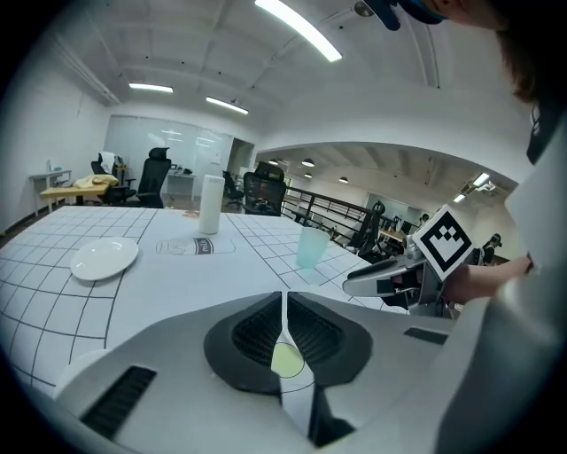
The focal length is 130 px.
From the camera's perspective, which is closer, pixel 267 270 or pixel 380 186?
pixel 267 270

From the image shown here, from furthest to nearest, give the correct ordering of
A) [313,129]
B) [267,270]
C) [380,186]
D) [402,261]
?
[380,186] > [313,129] > [267,270] > [402,261]

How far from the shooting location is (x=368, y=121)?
1.858 metres

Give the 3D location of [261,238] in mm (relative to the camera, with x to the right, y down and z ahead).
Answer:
(-81, 43, 467)

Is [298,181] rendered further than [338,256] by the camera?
Yes

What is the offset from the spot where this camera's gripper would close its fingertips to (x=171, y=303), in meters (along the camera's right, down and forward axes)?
(-0.174, 0.061, 0.035)

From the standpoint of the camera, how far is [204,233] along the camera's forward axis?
14.78 inches

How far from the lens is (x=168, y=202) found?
283.6 centimetres

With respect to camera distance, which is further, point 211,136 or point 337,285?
point 211,136

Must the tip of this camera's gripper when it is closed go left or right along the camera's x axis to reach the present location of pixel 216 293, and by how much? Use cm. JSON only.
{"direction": "left", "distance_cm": 12.2}

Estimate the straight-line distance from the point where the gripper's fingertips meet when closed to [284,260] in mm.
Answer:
256

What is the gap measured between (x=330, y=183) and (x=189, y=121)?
5.964 m

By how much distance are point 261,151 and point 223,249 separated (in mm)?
5303

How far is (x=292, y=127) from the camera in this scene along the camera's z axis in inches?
132.86

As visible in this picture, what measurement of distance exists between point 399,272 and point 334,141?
3102mm

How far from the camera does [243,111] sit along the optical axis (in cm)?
300.6

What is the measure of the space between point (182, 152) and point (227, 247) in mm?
5041

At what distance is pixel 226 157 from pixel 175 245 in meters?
5.156

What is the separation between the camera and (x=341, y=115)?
88.68 inches

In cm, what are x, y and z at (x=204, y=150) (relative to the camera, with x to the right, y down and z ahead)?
(-274.7, -258.3, 380.3)

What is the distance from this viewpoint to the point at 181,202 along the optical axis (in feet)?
10.279

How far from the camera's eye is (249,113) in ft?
13.238

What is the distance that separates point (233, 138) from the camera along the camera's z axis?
13.853ft

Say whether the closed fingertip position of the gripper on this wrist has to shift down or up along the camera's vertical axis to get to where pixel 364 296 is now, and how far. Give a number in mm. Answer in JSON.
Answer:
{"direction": "down", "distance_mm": 52}

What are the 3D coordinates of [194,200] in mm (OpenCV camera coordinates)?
(-2798, -779, 3654)

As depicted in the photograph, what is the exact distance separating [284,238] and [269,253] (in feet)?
0.500

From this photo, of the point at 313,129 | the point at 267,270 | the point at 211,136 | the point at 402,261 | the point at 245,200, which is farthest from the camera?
the point at 211,136
